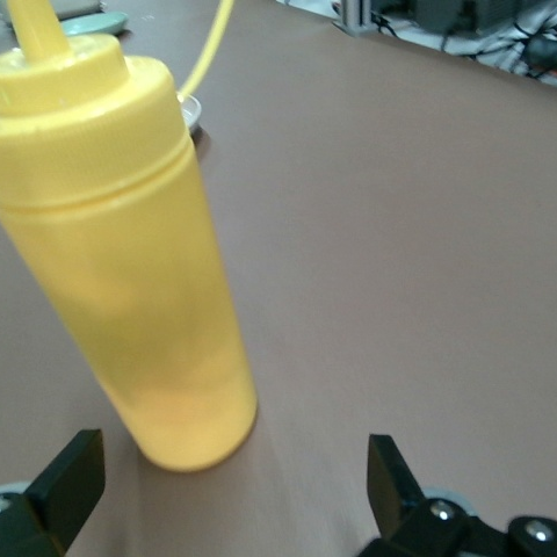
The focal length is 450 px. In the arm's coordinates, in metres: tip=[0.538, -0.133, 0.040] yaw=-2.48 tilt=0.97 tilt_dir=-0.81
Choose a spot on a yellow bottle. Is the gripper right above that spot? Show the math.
Yellow bottle: pixel (74, 142)
Where the gripper would land: (259, 497)
Error right in the image ≈ -0.020 m
Error up in the image ≈ 0.018 m
Image right, in the arm's axes = (cos(yaw), sin(yaw)) = (cos(-2.48), sin(-2.48)) = (-0.789, -0.614)
Image up, in the arm's axes = (-sin(yaw), cos(yaw)) = (0.614, -0.789)
Move = error right · image right + error up · image up = -0.020 · (-0.789, -0.614) + 0.018 · (0.614, -0.789) = (0.027, -0.002) m
Goal = tip + move = (0.538, -0.133) + (0.027, -0.002) = (0.565, -0.135) m
Length of the move = √(0.027² + (-0.002)²) = 0.027 m
Lined up (within 0.02 m)? 0.027 ≥ 0.02, so no
